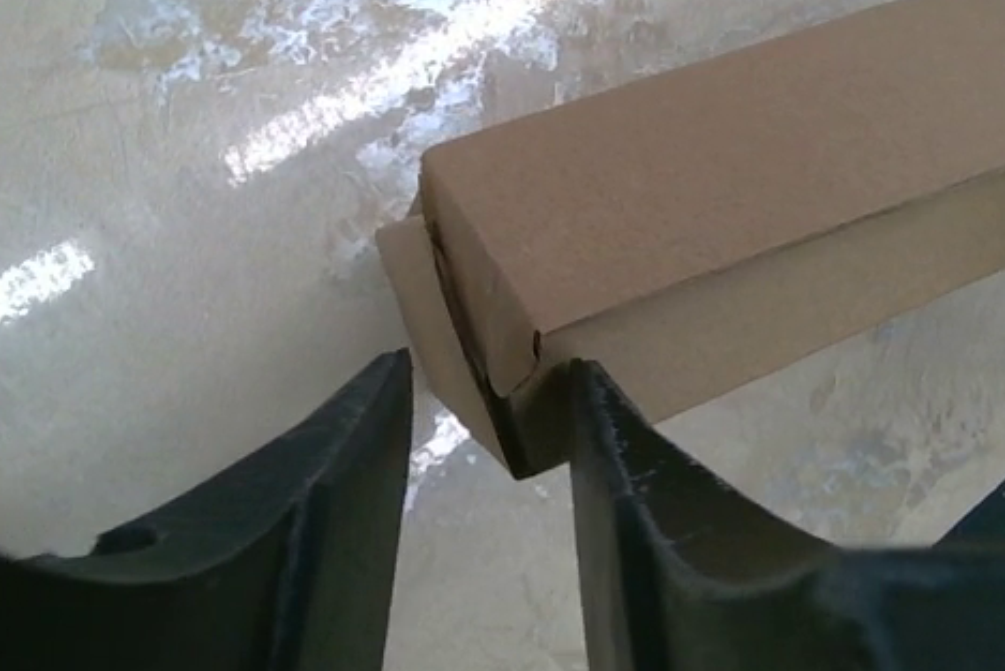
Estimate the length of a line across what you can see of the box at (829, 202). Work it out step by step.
Physical size ~ 6.0 cm
Endpoints: (773, 42), (872, 325)
Size in the image = sqrt((872 - 773)**2 + (325 - 42)**2) = 300 px
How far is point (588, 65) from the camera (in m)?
0.249
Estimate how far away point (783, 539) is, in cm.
7.2
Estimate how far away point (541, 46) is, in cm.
24.5
